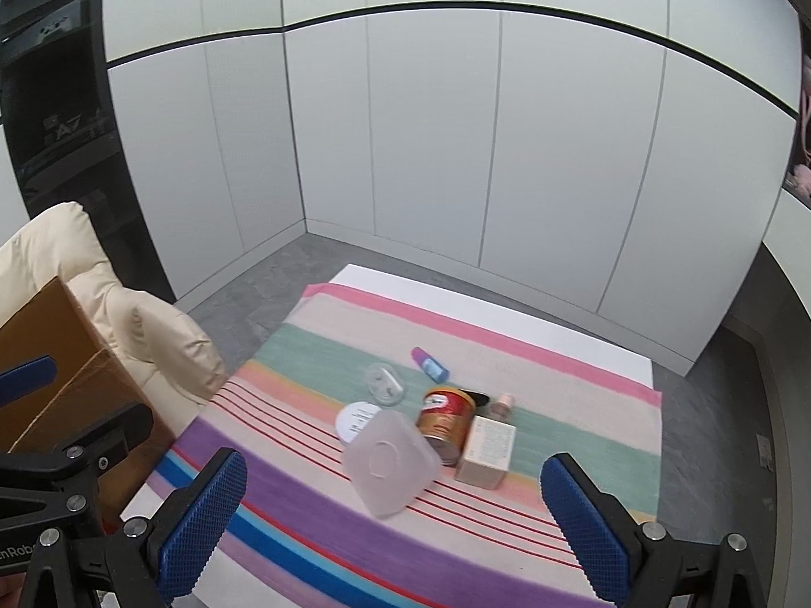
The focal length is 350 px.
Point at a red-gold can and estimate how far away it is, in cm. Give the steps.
Position in the image: (445, 418)
Opposite edges: (418, 416), (468, 432)
Size in pixels = √((468 - 418)² + (432 - 416)²) = 52 px
True size ≈ 5.1 cm
Distance from the camera = focal length · true size / size in pixels = 350 · 5.1 / 52 = 34.3 cm
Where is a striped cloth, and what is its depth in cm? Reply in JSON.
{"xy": [448, 564], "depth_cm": 28.1}
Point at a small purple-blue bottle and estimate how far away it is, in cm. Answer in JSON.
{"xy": [429, 363], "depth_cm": 43.2}
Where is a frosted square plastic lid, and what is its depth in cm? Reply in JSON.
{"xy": [390, 464], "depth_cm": 30.8}
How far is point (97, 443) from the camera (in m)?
0.09
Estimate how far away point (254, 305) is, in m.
1.29
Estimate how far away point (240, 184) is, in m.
1.23
